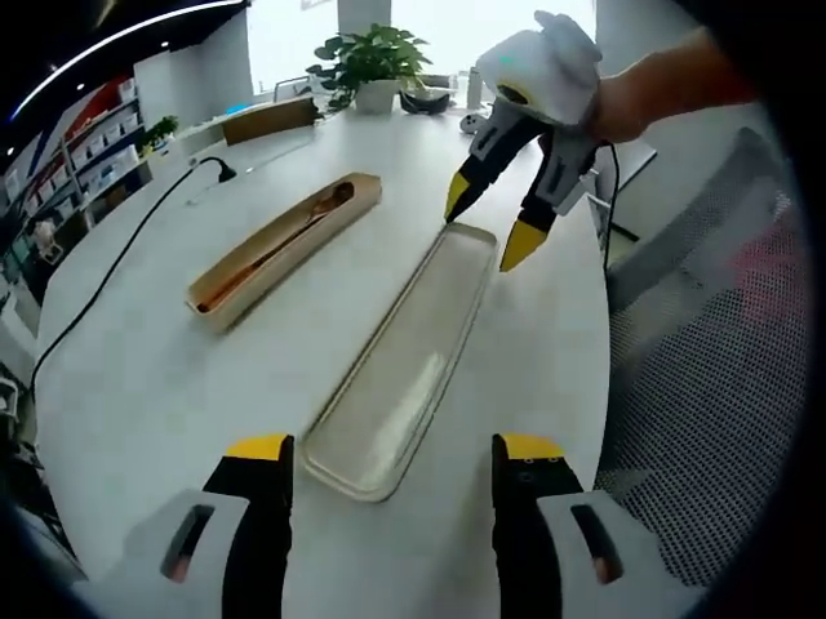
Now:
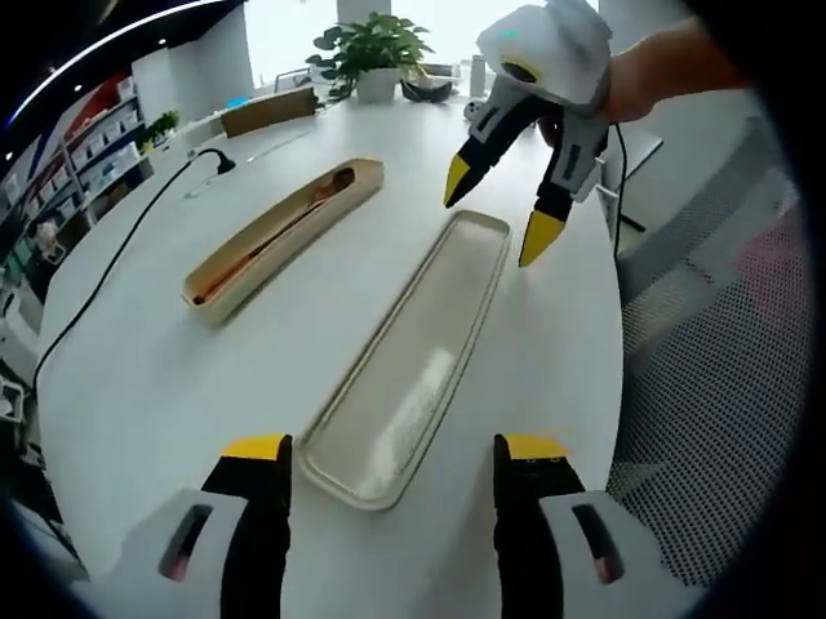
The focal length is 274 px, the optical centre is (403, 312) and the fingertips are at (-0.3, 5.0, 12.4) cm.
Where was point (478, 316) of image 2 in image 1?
[466, 322]
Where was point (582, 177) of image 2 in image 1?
[565, 192]
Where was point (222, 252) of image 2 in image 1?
[226, 262]
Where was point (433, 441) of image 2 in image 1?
[424, 437]
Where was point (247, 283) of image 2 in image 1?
[250, 292]
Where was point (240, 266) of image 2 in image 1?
[244, 276]
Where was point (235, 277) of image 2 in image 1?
[239, 287]
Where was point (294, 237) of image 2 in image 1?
[296, 249]
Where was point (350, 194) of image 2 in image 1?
[349, 208]
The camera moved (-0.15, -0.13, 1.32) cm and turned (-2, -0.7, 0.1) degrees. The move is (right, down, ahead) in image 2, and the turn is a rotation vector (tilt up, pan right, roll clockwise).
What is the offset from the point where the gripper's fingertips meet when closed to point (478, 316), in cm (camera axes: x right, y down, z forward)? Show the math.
Match in image 1: (466, 322)
Lens distortion: small
Corrected for the turn = (466, 322) rotated by (2, 0.7, -0.1) degrees = (470, 312)
Disparity in x = 470 - 478 = -8 px, too small to triangulate
Depth ≈ 17.3 cm
Right of the camera = (x - centre x) × depth / focal length = (478 - 403) × 17.3 / 274 = 4.7 cm
Down from the camera = (y - centre y) × depth / focal length = (316 - 312) × 17.3 / 274 = 0.3 cm
From the fingertips = (right, down, depth) - fingertips = (4.7, 0.3, 17.3) - (-0.3, 5.0, 12.4) = (5.0, -4.7, 4.9) cm
Would closing now pinch that exact spot? no
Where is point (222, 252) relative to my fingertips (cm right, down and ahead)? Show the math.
Match in image 1: (226, 262)
Lens distortion: too large to triangulate
Depth ≈ 18.8 cm
Right of the camera ≈ -15.1 cm
Down from the camera ≈ -5.0 cm
From the fingertips = (right, down, depth) - fingertips = (-15.1, -5.0, 18.8) - (-0.3, 5.0, 12.4) = (-14.8, -10.0, 6.4) cm
Would closing now pinch that exact spot? no
